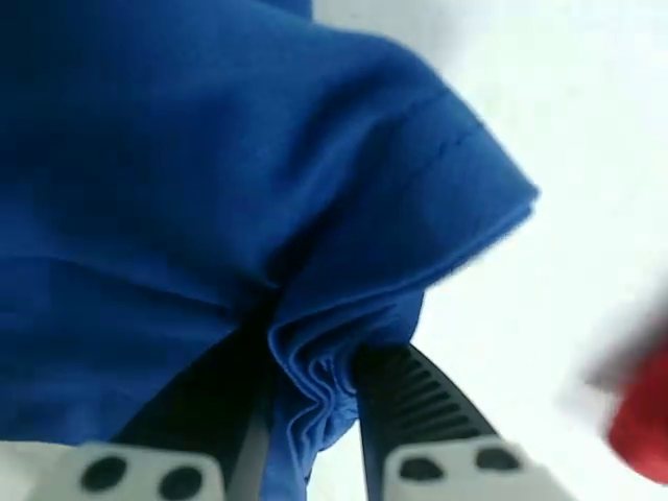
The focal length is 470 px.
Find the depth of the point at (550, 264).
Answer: 115 mm
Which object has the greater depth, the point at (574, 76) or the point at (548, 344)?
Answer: the point at (548, 344)
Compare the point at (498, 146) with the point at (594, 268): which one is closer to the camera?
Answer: the point at (498, 146)
